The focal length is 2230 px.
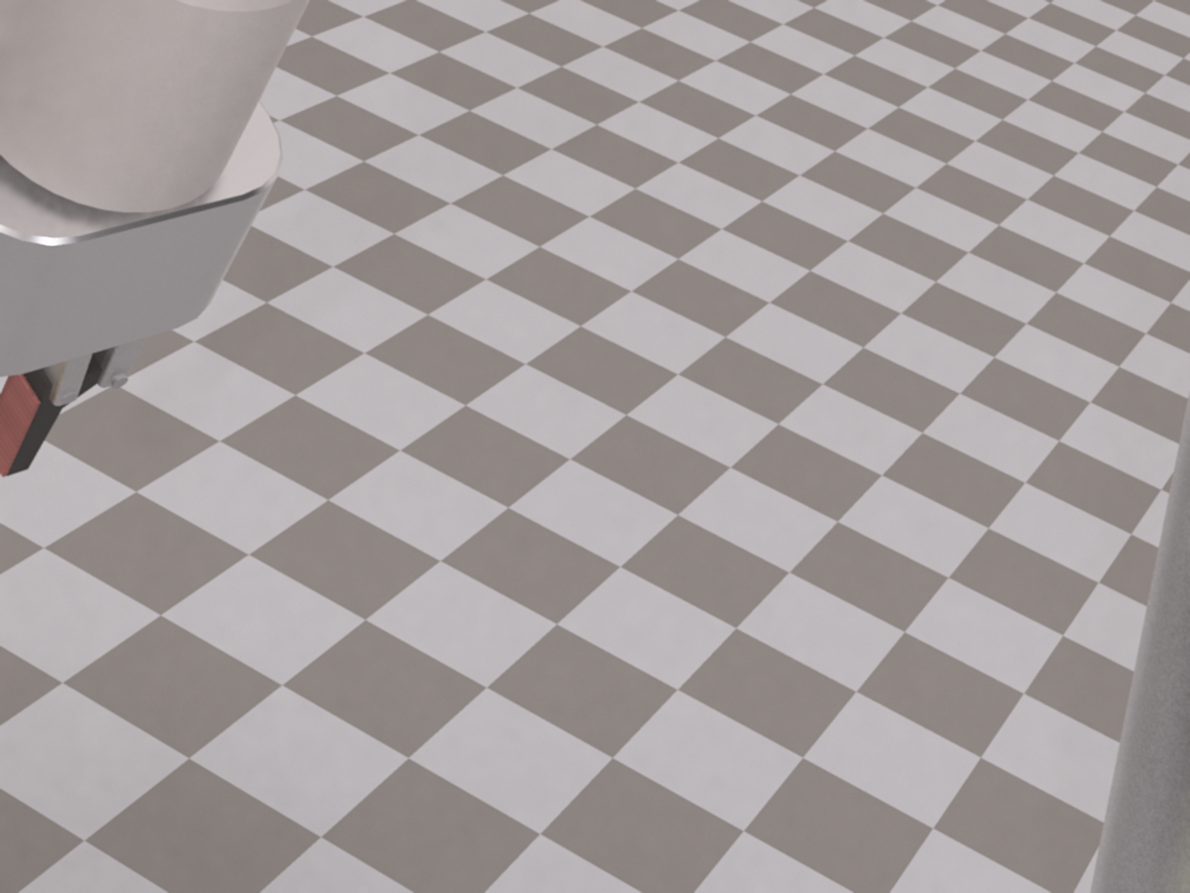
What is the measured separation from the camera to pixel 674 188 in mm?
1121

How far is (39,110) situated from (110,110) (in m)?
0.016

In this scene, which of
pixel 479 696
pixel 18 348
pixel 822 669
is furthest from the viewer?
pixel 822 669

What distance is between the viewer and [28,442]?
571 mm

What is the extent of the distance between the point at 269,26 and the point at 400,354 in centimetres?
49.2

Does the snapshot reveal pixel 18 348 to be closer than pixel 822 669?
Yes

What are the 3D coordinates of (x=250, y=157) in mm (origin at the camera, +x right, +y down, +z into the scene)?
(-75, -63, 485)

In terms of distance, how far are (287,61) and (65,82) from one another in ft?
2.349

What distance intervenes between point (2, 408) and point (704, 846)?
26.8 cm

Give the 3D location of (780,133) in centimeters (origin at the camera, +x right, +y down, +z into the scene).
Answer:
(10.1, -17.1, 121.6)

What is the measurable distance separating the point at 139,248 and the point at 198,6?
7.3 cm

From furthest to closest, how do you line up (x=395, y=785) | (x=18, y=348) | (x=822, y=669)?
(x=822, y=669) > (x=395, y=785) > (x=18, y=348)

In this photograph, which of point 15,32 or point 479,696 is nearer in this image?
point 15,32

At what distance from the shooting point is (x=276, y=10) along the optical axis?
1.384 ft

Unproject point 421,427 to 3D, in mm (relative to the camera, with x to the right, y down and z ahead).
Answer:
(-68, -8, 873)

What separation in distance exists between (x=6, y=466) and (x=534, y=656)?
241 millimetres

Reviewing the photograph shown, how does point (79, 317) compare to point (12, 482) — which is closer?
point (79, 317)

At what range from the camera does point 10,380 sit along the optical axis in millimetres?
562

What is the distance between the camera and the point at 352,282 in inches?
37.64

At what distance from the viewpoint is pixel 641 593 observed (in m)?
0.815

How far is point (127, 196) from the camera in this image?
17.80 inches

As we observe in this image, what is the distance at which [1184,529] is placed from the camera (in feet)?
0.990

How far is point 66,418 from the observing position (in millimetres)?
817
